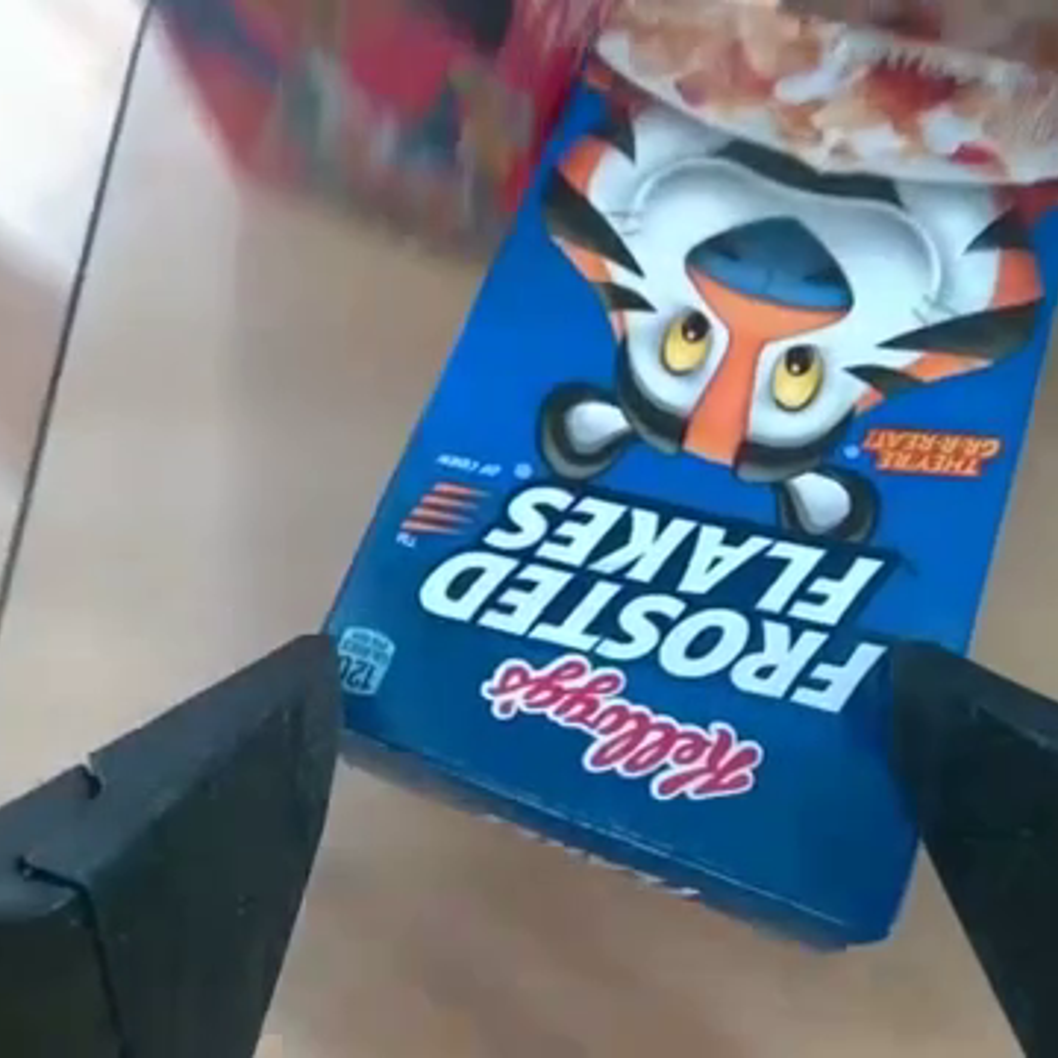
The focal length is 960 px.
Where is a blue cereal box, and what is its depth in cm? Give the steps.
Position in the image: (697, 498)
Edges: (442, 379), (996, 524)
Size in the image = √((996 − 442)² + (524 − 379)²) = 573 px
Physical size ≈ 7.7 cm
Depth = focal length × physical size ÷ size in the image = 960 × 7.7 ÷ 573 = 12.9 cm
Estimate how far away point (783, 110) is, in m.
0.15
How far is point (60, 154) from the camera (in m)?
0.24
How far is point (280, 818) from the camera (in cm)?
8.8
